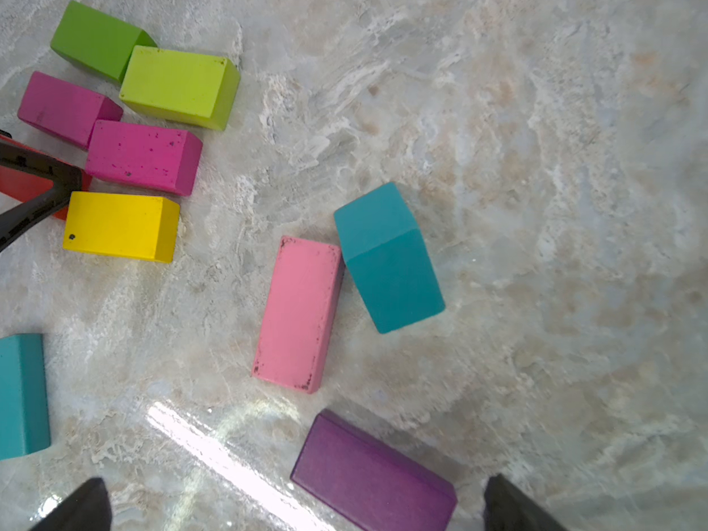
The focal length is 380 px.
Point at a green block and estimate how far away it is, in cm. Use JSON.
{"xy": [93, 40], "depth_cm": 21.8}
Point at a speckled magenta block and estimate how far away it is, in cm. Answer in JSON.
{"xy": [139, 155], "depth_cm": 19.9}
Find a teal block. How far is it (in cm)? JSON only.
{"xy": [385, 253], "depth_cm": 14.7}
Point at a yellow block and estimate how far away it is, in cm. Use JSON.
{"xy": [112, 224], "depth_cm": 19.9}
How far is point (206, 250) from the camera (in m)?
0.199
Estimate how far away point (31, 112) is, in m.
0.225
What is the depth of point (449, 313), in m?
0.162
